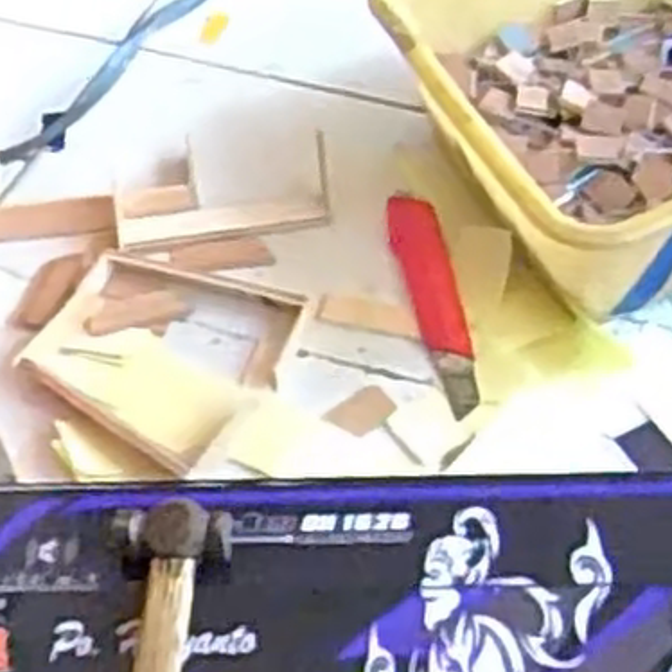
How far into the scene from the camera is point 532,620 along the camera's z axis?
0.49 m

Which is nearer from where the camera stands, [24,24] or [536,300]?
[536,300]

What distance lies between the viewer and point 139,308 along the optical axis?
0.76 meters

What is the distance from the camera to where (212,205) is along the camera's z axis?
807 mm

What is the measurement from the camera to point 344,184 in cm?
80.4

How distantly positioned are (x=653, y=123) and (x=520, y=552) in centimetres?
35.4

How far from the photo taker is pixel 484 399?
70.3cm

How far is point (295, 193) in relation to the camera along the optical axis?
0.81m

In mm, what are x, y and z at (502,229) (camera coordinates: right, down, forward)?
(102, -65, 751)

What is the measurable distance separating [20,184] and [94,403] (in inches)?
7.60

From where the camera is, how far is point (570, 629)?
484 mm

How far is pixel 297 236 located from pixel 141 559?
330mm

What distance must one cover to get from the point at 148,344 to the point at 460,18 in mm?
293

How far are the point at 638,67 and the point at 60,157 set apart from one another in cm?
39.4

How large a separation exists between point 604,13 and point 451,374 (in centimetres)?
28.1

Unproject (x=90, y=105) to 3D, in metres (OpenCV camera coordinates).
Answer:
(-0.173, -0.163, 0.869)

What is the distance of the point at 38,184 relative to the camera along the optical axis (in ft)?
2.74

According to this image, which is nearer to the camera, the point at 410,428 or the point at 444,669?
the point at 444,669

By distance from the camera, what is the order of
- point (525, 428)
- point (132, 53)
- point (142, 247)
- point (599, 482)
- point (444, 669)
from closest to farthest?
point (444, 669) < point (599, 482) < point (525, 428) < point (142, 247) < point (132, 53)

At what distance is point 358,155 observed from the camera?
82.0cm

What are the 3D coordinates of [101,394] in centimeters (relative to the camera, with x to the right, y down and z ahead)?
(-13.8, 3.4, 73.5)

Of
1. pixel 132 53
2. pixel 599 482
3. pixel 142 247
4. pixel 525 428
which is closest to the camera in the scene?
pixel 599 482

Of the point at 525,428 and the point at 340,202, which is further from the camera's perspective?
the point at 340,202
